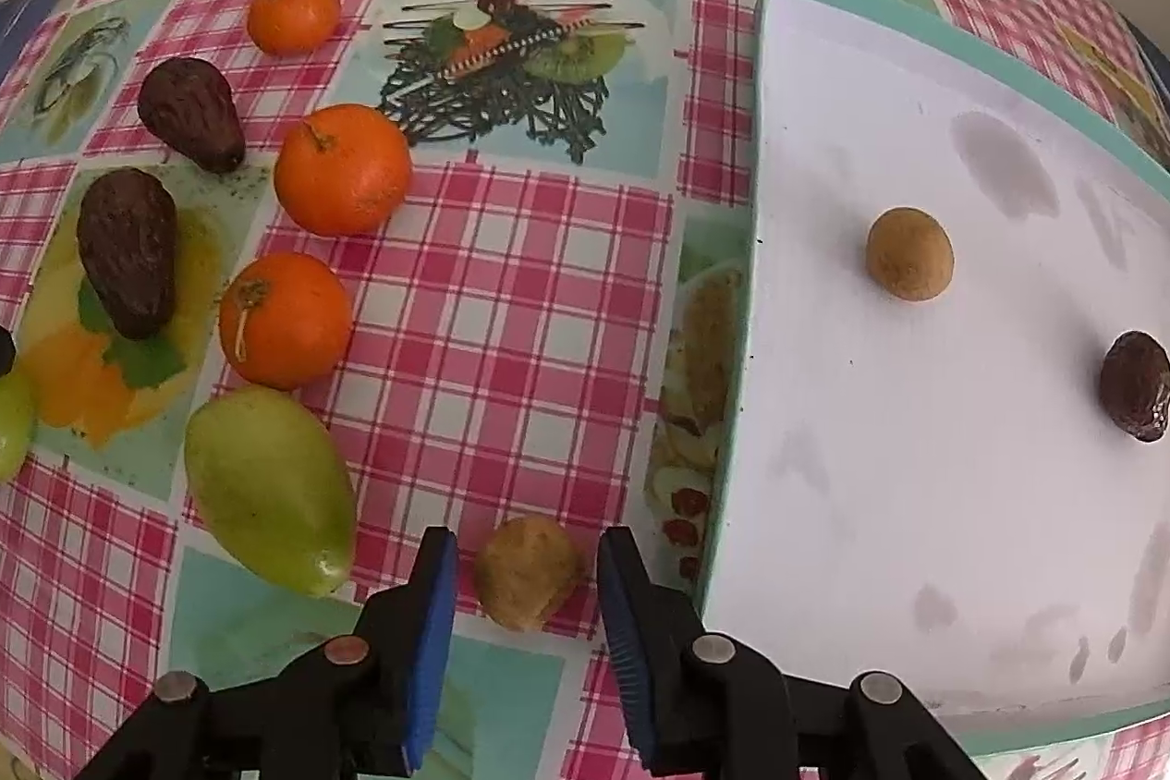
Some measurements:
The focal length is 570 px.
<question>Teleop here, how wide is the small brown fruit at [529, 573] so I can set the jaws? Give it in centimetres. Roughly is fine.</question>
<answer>3 cm</answer>
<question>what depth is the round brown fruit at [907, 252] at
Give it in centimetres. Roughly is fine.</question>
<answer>12 cm</answer>
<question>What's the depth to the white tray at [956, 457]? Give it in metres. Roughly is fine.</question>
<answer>0.13 m</answer>
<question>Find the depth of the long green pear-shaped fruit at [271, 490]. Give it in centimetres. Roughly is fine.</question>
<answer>11 cm</answer>
